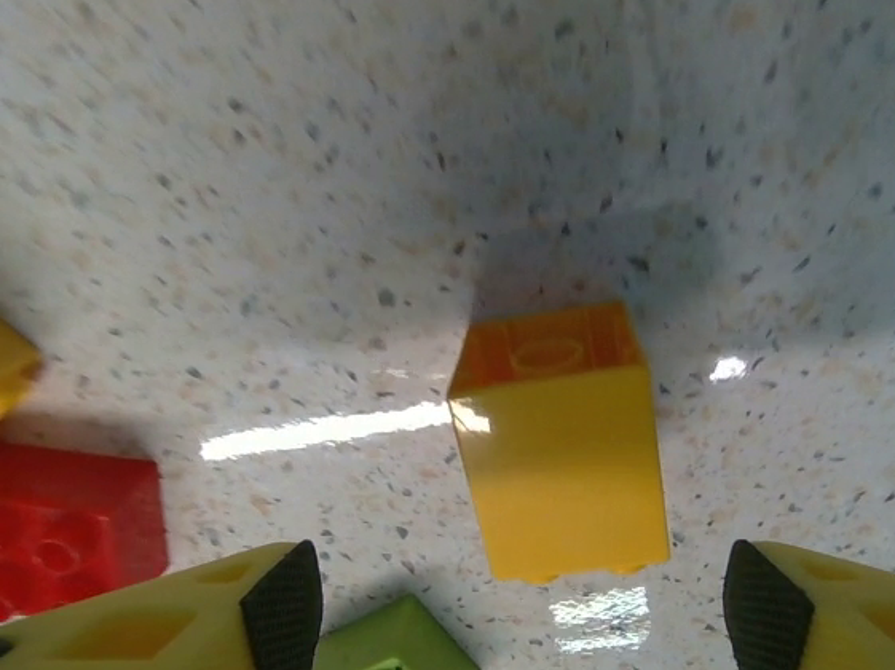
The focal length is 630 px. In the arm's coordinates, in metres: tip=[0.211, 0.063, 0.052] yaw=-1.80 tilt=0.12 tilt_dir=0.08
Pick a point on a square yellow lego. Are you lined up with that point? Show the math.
Square yellow lego: at (551, 391)
Going straight down, the gripper lands at: (524, 519)
Gap right in the picture ~ 0.004 m
Gap up in the picture ~ 0.024 m
Picture right, in the arm's axes = (cos(yaw), sin(yaw)) = (cos(-1.80), sin(-1.80)) = (-0.227, -0.974)
Picture up, in the arm's axes = (-sin(yaw), cos(yaw)) = (0.974, -0.227)
Move = gap right * picture right + gap up * picture up = 0.004 * (-0.227, -0.974) + 0.024 * (0.974, -0.227) = (0.022, -0.009) m
Target = tip + move = (0.211, 0.063) + (0.022, -0.009) = (0.233, 0.054) m
Distance to move = sqrt(0.022**2 + (-0.009)**2) = 0.024 m
Lined up (within 0.02 m)? 0.024 >= 0.02, so no
